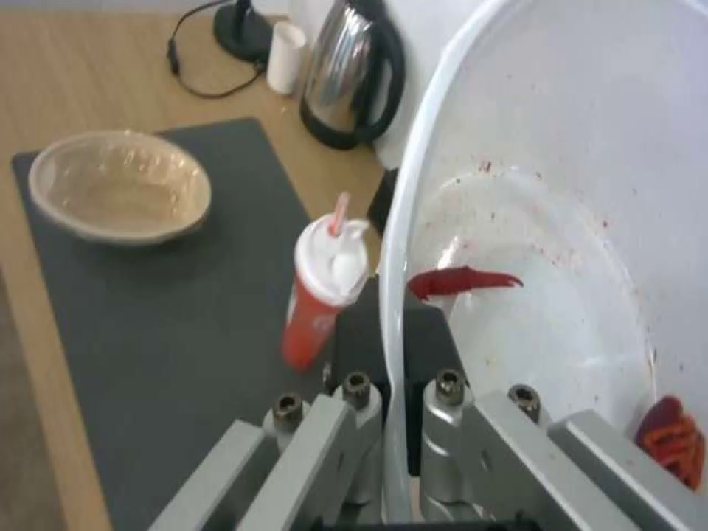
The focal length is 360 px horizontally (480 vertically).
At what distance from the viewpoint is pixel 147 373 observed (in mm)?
465

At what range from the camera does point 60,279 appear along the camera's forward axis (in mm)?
473

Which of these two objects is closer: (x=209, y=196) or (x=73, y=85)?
(x=209, y=196)

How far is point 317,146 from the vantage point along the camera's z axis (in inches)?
31.32

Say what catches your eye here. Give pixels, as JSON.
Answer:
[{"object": "bowl", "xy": [560, 220]}]

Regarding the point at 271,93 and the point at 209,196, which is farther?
the point at 271,93

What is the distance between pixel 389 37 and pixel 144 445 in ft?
2.066

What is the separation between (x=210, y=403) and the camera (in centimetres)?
47.9

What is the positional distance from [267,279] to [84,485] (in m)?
0.303

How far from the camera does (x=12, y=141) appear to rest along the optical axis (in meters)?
0.530

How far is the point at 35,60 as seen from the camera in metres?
0.606

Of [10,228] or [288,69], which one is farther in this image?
[288,69]

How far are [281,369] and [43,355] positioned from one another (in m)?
0.290

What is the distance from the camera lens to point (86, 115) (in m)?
0.599

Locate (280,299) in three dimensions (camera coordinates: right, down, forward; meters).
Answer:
(-0.124, 0.039, 0.590)

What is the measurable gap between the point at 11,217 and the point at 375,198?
56.3cm

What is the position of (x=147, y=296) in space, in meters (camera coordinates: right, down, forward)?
(-0.298, 0.031, 0.508)

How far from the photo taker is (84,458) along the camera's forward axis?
40.2 centimetres
